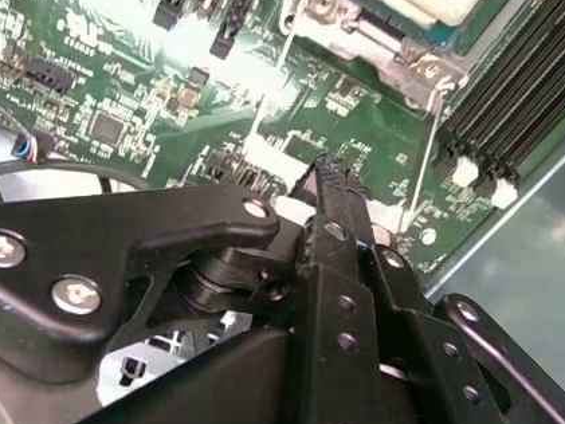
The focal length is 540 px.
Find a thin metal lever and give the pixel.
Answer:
(420, 181)

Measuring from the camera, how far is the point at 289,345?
84 mm

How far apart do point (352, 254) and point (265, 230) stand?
0.069 feet

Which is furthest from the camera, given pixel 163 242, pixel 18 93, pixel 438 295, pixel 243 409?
pixel 438 295

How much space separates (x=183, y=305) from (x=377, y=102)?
5.19 inches

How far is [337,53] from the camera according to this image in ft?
0.616

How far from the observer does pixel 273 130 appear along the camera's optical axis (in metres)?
0.217

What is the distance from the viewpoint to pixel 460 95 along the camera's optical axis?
205 millimetres

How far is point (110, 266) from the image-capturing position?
0.252 ft

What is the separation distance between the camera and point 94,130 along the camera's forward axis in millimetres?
218

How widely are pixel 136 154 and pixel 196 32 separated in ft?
0.195

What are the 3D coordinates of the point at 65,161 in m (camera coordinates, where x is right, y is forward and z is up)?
(-0.089, 0.220, 0.021)

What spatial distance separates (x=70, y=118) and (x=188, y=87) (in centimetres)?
5.1

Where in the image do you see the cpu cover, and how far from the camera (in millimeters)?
(400, 46), 189 millimeters

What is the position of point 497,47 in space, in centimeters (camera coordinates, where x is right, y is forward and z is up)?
(7.8, 19.3, 6.0)

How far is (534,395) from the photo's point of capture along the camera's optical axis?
99 mm

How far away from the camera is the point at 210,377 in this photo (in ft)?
0.234

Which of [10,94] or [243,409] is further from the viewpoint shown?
[10,94]

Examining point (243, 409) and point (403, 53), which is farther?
point (403, 53)
